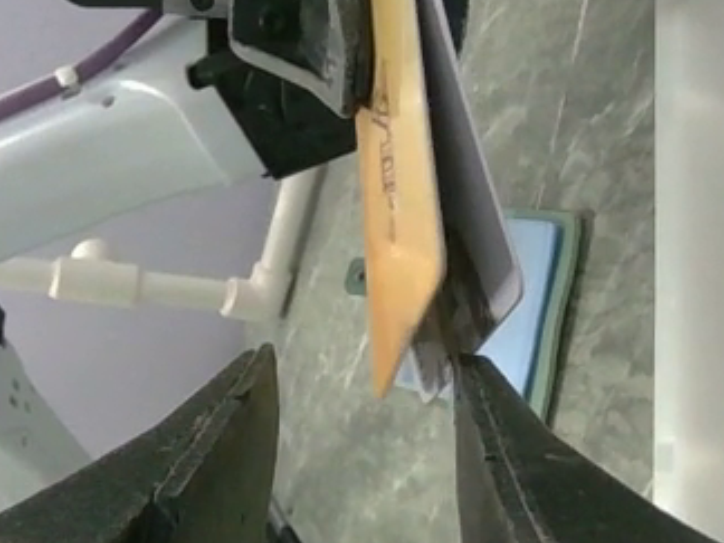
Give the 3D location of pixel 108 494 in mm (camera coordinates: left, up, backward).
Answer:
(23, -20, -89)

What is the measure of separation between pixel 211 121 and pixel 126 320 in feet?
1.999

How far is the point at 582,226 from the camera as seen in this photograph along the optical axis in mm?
418

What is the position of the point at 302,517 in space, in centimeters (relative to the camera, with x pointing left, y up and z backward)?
(4.1, -17.3, -69.1)

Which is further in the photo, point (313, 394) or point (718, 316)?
point (313, 394)

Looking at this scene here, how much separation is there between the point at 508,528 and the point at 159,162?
0.310m

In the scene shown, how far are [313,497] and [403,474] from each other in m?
0.150

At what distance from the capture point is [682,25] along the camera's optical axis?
24.7 cm

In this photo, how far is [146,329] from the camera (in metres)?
0.944

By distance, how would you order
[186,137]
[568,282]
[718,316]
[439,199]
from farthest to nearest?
1. [568,282]
2. [186,137]
3. [718,316]
4. [439,199]

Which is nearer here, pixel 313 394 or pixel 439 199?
pixel 439 199

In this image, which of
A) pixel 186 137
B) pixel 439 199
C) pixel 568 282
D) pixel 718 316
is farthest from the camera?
pixel 568 282

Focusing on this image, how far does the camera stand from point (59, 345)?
3.029ft

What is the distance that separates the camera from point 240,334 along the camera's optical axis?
38.14 inches

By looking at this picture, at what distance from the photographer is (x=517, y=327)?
0.441 m

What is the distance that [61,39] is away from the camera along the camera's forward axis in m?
0.862

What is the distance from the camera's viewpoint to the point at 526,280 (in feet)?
1.440

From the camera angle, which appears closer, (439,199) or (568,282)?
(439,199)

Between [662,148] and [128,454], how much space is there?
0.182 metres

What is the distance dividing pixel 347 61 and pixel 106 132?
214 millimetres

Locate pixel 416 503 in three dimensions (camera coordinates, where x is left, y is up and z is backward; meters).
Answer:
(-0.030, -0.126, -0.527)

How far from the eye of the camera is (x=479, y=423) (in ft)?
0.360

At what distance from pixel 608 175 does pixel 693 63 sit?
0.163 meters
